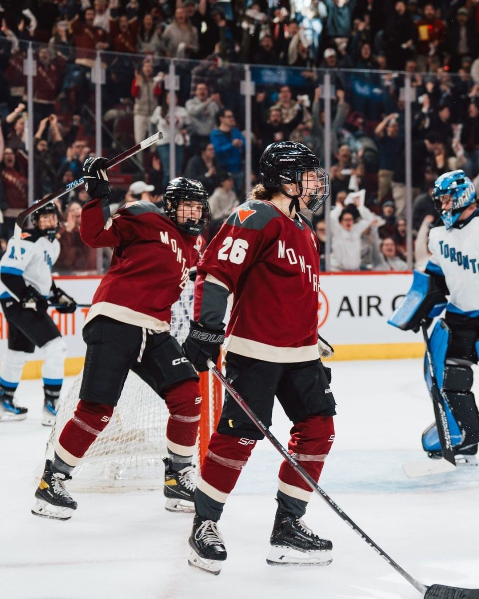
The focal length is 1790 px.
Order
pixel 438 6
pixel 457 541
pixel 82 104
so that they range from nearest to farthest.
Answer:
1. pixel 457 541
2. pixel 82 104
3. pixel 438 6

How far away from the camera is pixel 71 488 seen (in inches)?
262

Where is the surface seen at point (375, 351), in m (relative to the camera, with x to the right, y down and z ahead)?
(1.13, 0.43, 14.84)

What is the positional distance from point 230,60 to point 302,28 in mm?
1059

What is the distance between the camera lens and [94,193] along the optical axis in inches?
224

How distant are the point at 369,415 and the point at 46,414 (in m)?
1.84

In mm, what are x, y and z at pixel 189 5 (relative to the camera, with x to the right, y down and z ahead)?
(-471, -2765, 16812)

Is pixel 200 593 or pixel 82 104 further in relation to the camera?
pixel 82 104

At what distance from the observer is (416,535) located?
5.54 meters

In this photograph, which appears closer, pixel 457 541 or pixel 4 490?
pixel 457 541

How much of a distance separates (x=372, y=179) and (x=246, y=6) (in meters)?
2.69

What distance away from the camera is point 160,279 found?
5.99 m

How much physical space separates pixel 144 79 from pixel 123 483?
26.0ft

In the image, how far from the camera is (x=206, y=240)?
14.6 metres

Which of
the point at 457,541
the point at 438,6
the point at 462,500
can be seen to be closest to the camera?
the point at 457,541

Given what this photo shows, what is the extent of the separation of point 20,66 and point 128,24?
2.99 meters

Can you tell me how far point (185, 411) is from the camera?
6059 millimetres

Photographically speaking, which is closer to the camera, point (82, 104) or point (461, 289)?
point (461, 289)

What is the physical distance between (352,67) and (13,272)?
9366 millimetres

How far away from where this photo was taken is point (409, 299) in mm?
7523

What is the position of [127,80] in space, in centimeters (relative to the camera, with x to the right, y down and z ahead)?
(-88, -173, 1412)

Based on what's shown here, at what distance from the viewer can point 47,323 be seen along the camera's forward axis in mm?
9617

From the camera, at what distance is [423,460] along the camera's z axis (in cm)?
754
